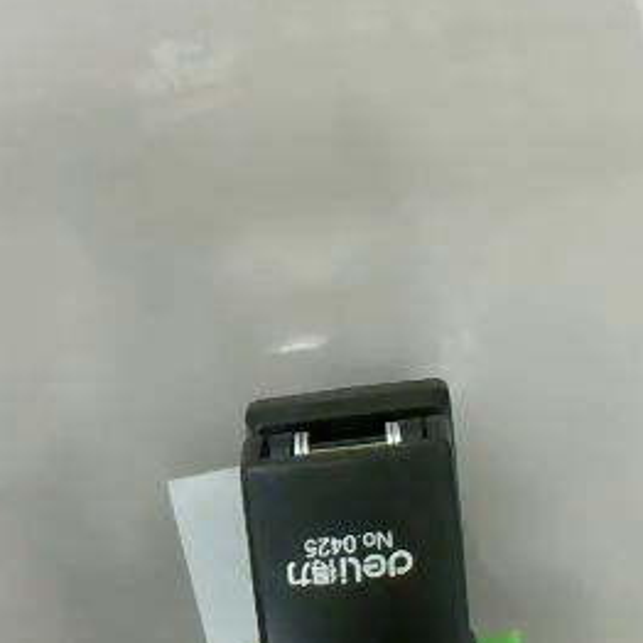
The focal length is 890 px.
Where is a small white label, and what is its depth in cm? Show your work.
Location: (354, 558)
Endpoints: (289, 564), (411, 553)
Size in the image = sqrt((411 - 289)**2 + (564 - 553)**2) = 122 px
True size ~ 1.5 cm
Depth = focal length * true size / size in the image = 890 * 1.5 / 122 = 10.9 cm
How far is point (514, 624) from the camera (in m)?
0.170
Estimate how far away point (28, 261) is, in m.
0.150
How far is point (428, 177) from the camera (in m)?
0.152
